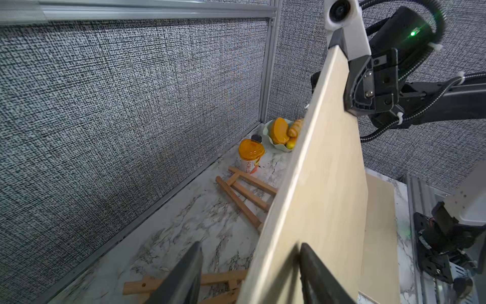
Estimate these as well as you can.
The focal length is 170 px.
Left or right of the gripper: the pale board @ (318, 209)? right
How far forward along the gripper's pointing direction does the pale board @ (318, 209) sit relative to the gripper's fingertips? 2.7 cm
